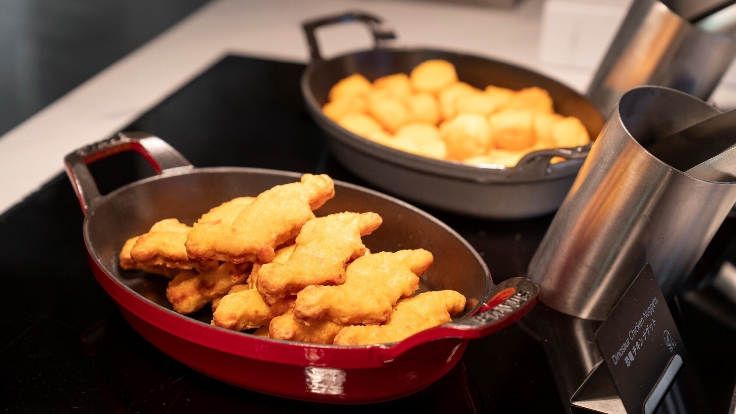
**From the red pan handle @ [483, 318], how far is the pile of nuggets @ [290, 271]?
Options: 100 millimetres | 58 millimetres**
100 millimetres

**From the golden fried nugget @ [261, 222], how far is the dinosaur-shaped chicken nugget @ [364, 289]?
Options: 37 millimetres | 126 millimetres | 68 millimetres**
68 millimetres

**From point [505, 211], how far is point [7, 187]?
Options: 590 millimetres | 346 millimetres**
346 millimetres

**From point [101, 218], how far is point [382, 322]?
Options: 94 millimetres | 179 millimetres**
179 millimetres

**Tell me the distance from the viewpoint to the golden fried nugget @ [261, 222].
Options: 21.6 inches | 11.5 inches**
21.6 inches

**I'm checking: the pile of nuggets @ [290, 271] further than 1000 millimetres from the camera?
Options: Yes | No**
No

